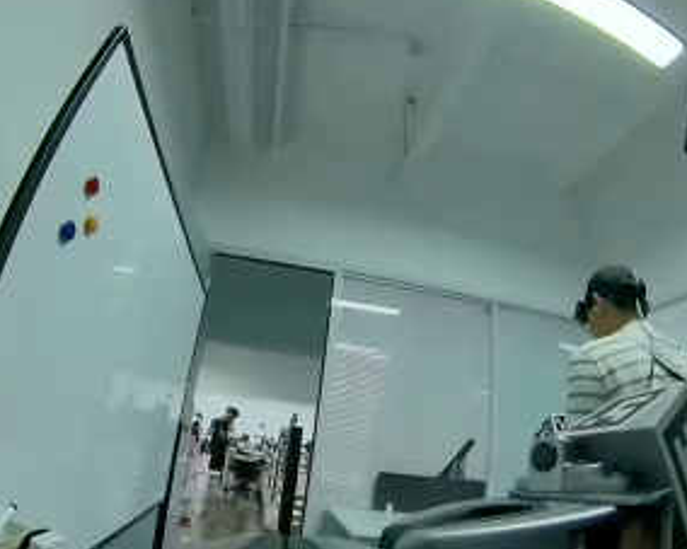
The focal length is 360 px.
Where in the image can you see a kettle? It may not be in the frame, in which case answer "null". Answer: null
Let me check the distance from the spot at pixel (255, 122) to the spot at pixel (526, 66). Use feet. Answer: 6.4 feet
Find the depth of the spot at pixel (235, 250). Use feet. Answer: 8.0 feet
